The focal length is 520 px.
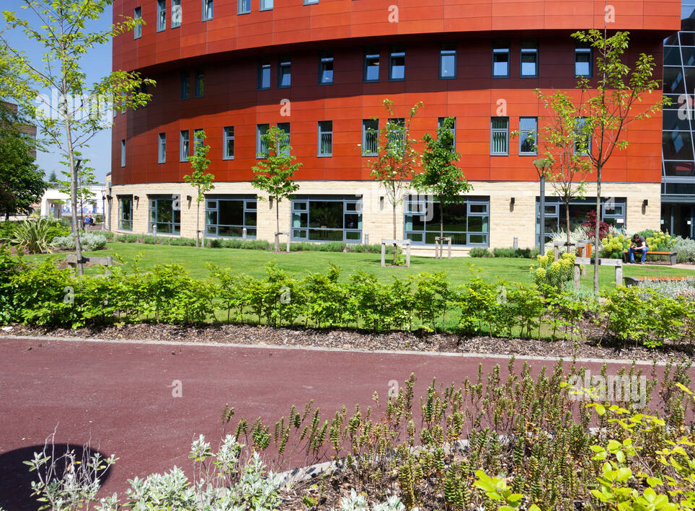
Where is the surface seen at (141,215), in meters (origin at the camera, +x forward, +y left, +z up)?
(40.53, 15.37, 3.04)

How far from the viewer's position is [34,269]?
10.3 metres

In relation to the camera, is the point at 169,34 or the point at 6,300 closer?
the point at 6,300

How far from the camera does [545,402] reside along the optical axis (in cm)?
493

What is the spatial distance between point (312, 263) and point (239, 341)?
12.5 m

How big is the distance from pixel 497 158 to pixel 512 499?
90.4 ft

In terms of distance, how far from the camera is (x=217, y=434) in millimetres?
5178

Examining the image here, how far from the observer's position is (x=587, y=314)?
9.82 m

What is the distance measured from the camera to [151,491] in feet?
10.3

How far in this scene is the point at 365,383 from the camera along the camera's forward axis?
6667mm

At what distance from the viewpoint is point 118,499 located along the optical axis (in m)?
3.99

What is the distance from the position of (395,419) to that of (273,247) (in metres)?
25.7

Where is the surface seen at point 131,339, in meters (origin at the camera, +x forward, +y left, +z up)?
(9.22, 3.63, -1.40)

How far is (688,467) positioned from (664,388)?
10.3ft

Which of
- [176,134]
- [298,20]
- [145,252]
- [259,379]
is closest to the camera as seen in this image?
[259,379]

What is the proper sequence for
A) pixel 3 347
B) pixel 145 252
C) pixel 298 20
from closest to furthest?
pixel 3 347, pixel 145 252, pixel 298 20

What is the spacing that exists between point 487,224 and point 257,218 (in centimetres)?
1442

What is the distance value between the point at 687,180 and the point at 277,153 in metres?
23.7

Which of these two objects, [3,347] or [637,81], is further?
[637,81]

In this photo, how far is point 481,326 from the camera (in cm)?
923

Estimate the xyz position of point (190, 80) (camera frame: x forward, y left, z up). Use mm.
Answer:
(36514, 10746, 12154)

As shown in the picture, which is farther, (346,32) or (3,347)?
(346,32)

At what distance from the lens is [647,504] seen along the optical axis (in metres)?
2.14
